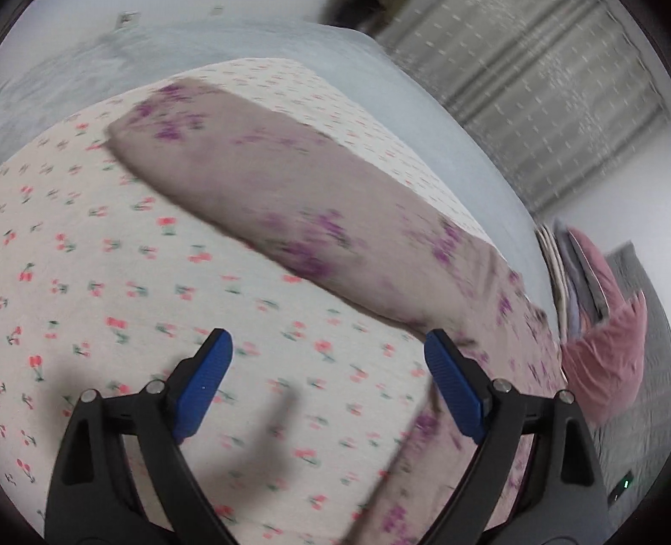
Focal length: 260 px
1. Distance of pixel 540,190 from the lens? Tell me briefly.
Around 1.817 metres.
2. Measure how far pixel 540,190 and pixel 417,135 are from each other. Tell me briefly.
It's about 2.255 metres.
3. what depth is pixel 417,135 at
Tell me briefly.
0.481 metres, roughly.
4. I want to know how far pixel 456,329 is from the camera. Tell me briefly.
Estimated at 0.229 metres.
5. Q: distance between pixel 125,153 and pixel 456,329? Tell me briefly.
Somewhere around 0.324 metres.
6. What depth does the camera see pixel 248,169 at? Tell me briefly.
0.190 metres.
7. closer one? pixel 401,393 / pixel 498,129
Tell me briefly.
That's pixel 401,393.
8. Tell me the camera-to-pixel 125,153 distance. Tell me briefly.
I'd say 0.136 metres.
